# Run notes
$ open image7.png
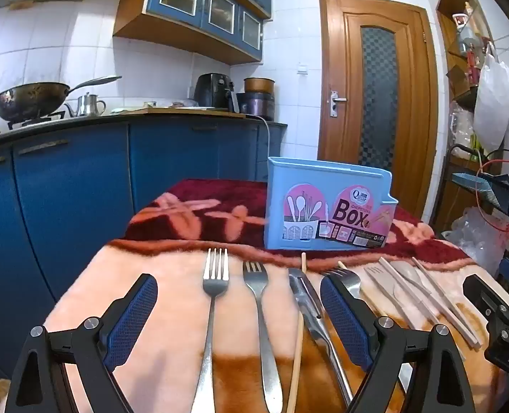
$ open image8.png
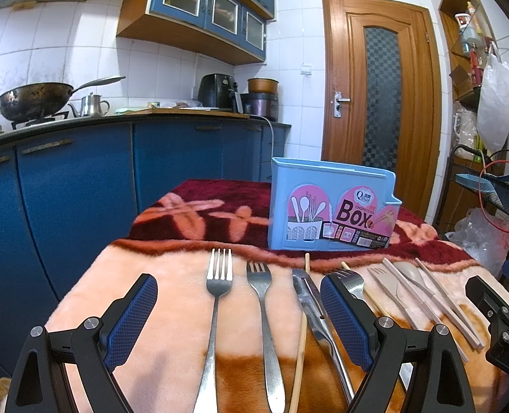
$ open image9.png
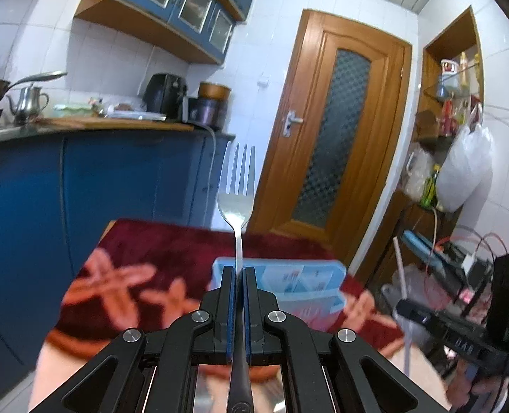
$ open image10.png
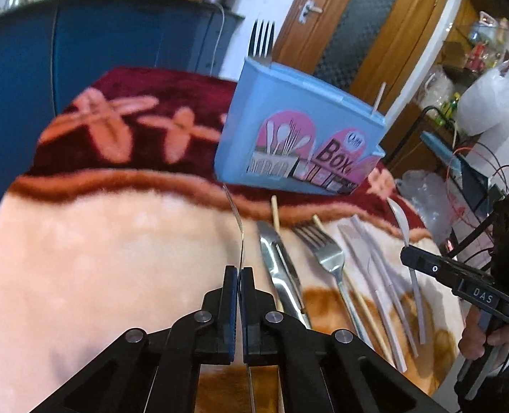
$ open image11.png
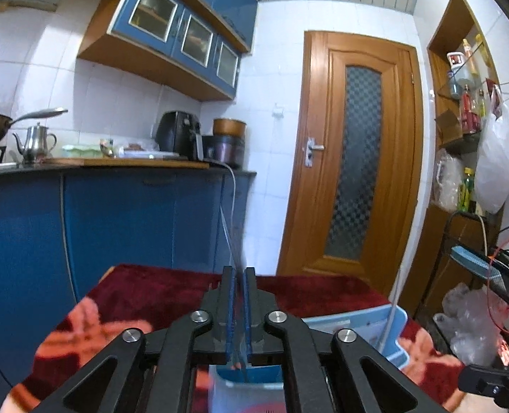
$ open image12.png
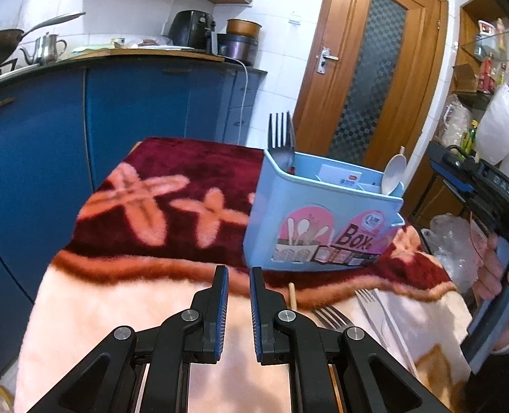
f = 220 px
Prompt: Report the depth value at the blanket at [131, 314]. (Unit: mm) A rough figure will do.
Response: 141 millimeters.

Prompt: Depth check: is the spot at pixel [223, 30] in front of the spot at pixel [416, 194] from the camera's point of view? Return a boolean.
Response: False

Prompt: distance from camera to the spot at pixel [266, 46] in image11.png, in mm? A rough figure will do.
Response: 1373 millimeters.

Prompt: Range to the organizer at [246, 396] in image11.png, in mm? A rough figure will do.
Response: 91 millimeters.

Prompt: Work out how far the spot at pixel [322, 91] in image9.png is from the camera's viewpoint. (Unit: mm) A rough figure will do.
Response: 1254 millimeters.

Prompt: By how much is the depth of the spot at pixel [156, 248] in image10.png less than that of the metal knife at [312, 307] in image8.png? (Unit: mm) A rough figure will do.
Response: 34 millimeters.

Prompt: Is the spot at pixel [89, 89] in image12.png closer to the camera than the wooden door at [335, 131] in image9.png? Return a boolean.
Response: True

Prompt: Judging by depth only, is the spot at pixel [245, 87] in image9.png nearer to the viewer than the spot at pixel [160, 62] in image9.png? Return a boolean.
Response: False

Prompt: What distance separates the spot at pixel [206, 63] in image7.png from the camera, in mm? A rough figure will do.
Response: 1385 millimeters.

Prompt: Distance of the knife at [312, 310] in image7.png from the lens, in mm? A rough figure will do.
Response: 163 millimeters.

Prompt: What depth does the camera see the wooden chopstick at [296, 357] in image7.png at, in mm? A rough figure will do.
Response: 126 millimeters.

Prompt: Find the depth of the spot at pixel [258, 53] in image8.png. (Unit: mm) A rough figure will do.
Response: 1399 millimeters.

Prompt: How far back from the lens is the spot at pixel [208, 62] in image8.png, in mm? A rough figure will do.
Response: 1379 millimeters.

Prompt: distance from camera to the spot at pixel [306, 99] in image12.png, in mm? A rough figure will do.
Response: 1250 millimeters.

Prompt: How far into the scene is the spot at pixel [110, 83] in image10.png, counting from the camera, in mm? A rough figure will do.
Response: 256 millimeters.

